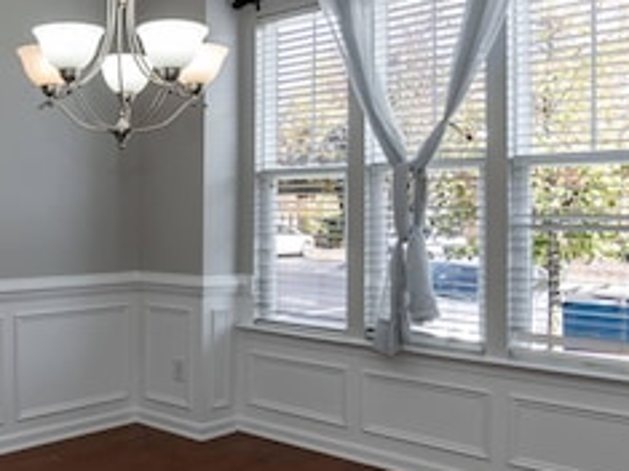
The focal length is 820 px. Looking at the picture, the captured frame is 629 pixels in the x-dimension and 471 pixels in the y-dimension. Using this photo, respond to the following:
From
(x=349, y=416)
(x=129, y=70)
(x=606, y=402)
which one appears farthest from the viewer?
(x=349, y=416)

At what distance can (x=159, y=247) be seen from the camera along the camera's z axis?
4848 millimetres

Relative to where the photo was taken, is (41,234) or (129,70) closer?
(129,70)

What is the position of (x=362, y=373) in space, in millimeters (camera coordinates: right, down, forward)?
(215, 716, 4466)

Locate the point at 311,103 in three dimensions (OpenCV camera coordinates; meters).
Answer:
(-0.04, -0.74, 4.66)

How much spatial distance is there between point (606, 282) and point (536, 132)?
28.0 inches

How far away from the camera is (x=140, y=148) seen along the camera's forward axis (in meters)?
4.90

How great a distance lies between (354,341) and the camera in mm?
4493

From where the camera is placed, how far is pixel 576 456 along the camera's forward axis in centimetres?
389

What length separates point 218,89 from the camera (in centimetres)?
473

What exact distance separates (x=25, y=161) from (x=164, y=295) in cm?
117

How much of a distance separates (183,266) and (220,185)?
20.4 inches

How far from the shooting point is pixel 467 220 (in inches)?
166

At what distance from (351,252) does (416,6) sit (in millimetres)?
1293

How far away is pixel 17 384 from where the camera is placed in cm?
421

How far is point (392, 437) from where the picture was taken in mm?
4382

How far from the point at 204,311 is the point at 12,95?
1638 millimetres

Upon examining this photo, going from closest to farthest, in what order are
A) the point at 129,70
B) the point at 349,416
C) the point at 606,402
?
the point at 129,70 < the point at 606,402 < the point at 349,416

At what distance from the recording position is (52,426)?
14.4 feet

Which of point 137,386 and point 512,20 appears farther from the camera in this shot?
point 137,386

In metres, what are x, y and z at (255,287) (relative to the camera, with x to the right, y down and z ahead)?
(-0.37, 0.31, 4.90)

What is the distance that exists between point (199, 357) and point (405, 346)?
3.76ft

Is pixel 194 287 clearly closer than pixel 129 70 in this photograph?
No
